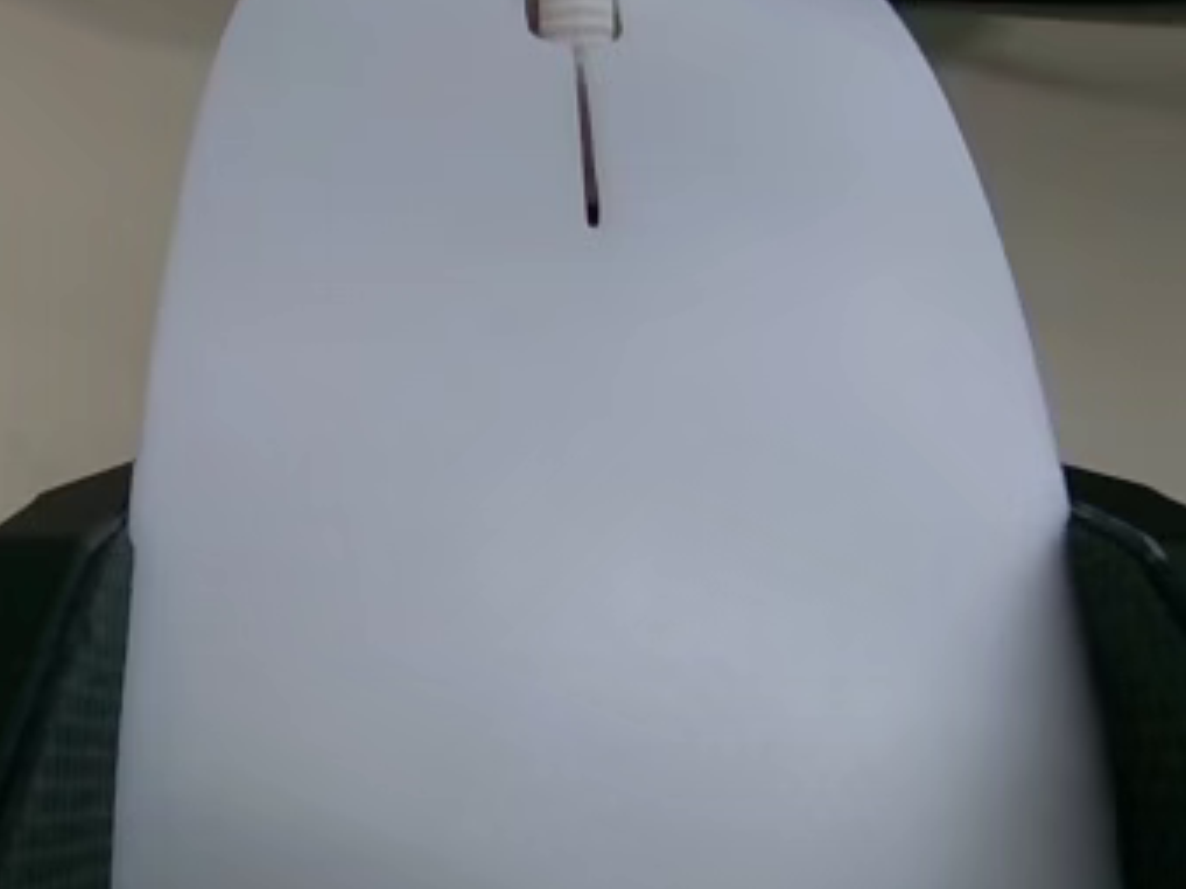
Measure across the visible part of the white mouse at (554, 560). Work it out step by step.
Physical span ≈ 5.3 cm
Opposite edges: (138, 560), (1061, 560)
Span in pixels = 1061 - 138 = 923 px
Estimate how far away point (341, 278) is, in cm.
8.9
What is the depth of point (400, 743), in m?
0.071
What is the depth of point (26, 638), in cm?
7.0
